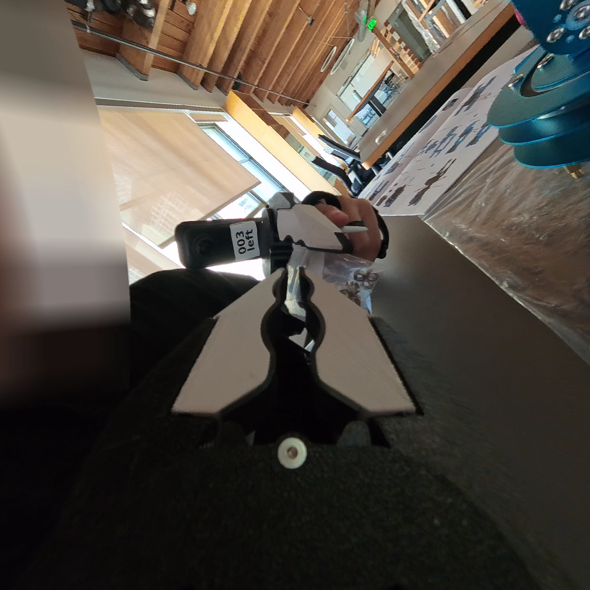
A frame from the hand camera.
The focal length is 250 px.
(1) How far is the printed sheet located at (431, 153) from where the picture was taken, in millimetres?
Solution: I'd say 411 mm.
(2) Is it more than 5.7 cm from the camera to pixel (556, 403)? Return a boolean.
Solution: true
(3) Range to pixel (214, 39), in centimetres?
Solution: It's about 355.8 cm away.
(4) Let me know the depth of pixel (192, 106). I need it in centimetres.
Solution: 357.7 cm from the camera.
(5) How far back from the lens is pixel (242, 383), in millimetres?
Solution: I'd say 71 mm.
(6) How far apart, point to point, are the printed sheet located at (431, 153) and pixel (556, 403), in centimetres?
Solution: 43.4 cm
